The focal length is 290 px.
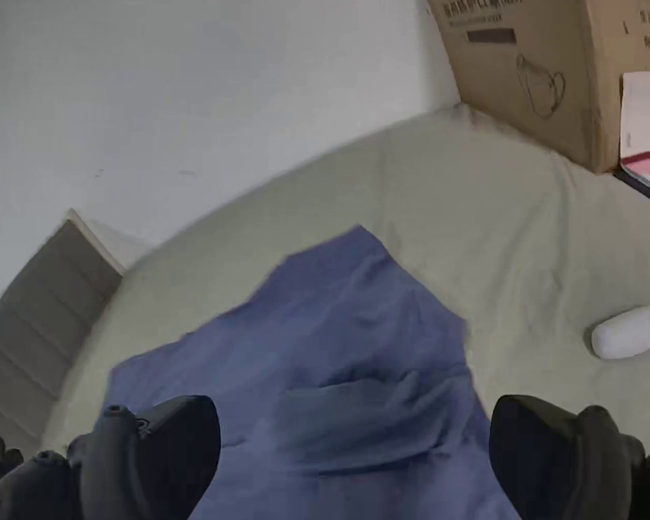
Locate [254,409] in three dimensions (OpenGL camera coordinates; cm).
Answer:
(-8.5, -17.3, -30.9)

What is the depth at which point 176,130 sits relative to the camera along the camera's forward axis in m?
0.840

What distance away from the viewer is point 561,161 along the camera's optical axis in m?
0.373

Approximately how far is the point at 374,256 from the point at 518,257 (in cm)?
19.1

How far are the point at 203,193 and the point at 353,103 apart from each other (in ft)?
1.950

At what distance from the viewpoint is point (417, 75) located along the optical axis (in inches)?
29.80

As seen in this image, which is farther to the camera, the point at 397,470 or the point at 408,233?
the point at 408,233

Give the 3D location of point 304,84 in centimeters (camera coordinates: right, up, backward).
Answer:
(-7.0, 52.4, -78.0)

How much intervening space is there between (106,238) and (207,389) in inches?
43.32

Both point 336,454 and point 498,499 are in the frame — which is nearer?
point 498,499

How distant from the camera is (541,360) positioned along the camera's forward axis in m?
0.204

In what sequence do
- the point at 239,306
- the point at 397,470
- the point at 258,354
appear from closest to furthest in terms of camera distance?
the point at 397,470 < the point at 258,354 < the point at 239,306

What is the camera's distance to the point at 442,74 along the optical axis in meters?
0.748

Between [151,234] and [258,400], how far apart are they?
1.020 m

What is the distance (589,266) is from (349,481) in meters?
0.328

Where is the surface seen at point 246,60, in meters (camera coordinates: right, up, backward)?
(-0.243, 0.589, -0.727)

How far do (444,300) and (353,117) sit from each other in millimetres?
729

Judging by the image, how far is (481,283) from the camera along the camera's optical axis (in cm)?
29.4

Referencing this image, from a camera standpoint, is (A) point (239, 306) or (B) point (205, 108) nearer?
(A) point (239, 306)

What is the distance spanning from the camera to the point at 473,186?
0.428 m

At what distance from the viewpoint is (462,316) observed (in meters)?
0.278

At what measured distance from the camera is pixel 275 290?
0.458 meters

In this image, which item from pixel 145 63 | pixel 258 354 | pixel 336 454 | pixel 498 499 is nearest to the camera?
pixel 498 499
